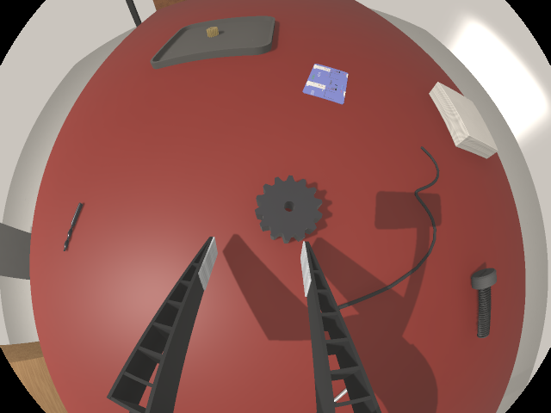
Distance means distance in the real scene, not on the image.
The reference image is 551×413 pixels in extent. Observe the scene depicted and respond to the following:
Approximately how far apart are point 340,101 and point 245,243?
7.96 inches

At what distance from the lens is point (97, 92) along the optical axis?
240 mm

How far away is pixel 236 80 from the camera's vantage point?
21.9cm

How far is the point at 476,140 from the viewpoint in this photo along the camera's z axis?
0.17 metres

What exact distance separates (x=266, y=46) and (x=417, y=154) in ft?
0.90

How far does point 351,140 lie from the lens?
190 mm

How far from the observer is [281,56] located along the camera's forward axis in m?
0.24

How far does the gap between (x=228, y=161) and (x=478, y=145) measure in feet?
1.27

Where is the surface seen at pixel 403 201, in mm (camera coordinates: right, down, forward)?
(133, -5, 170)

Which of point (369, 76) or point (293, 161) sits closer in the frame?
point (293, 161)

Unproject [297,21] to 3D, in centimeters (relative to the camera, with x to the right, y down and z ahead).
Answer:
(5.3, -44.4, 30.6)

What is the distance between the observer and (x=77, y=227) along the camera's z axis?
0.15 meters

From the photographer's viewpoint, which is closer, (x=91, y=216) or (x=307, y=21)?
(x=91, y=216)

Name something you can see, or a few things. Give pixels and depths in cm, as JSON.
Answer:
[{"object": "gear", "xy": [283, 218], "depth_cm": 14.4}, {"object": "box", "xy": [463, 121], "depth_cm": 17.5}, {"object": "tray", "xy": [225, 38], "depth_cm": 26.4}, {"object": "card", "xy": [326, 83], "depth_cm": 21.9}]

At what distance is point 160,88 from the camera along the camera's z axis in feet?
0.73

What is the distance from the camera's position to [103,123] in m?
0.20

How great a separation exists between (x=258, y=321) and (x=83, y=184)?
28.5 centimetres

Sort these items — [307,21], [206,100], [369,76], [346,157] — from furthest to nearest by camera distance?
[307,21] → [369,76] → [206,100] → [346,157]
